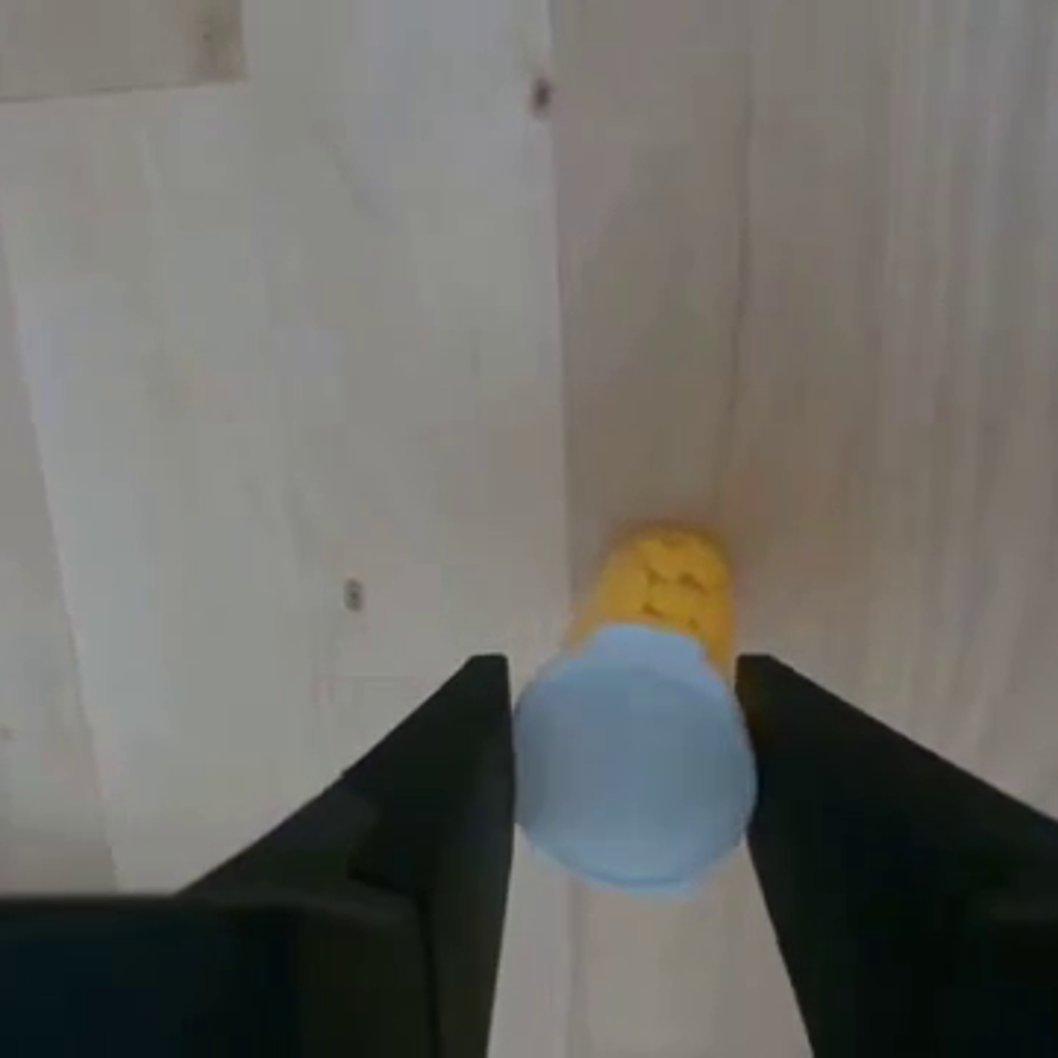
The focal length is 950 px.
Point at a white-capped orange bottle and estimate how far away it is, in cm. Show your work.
Pixel: (633, 750)
Opposite edges: (516, 713), (739, 703)
Apparent size = √((739 − 516)² + (713 − 703)²) = 223 px
True size ≈ 2.2 cm
Depth = focal length × true size / apparent size = 950 × 2.2 / 223 = 9.4 cm
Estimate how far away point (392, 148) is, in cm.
14.3
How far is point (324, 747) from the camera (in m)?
0.170
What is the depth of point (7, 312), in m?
0.159
